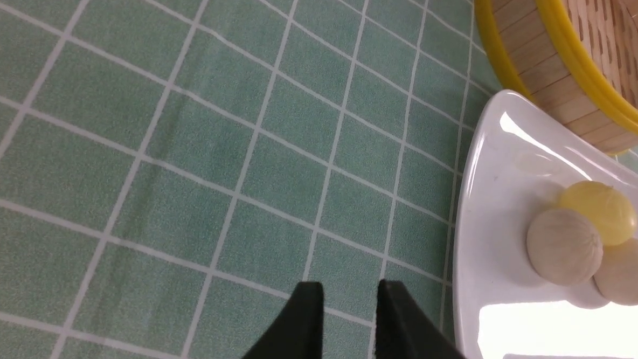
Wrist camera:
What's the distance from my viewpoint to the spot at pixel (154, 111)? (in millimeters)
235 millimeters.
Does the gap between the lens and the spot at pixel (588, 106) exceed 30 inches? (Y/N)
N.
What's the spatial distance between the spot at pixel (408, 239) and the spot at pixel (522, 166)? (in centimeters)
12.9 centimeters.
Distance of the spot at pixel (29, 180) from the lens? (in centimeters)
19.9 centimeters.
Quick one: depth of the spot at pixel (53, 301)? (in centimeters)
19.1 centimeters.
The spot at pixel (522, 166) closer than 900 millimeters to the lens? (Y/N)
Y.
